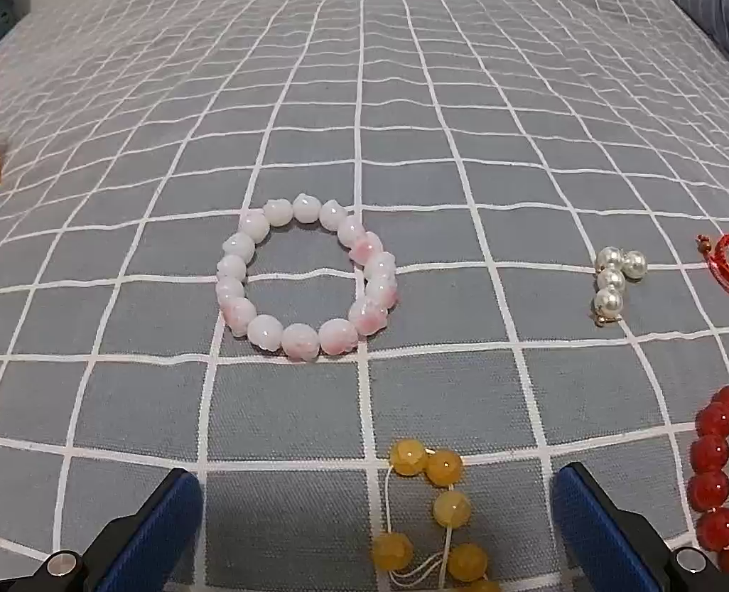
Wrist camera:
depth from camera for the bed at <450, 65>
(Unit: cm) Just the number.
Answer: 31.1
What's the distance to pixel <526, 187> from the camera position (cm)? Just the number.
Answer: 19.6
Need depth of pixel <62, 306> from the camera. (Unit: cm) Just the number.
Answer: 15.1
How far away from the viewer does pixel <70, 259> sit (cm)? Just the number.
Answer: 17.0
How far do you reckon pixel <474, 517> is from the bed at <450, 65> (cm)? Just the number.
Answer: 32.4
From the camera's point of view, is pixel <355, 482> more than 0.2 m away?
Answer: no
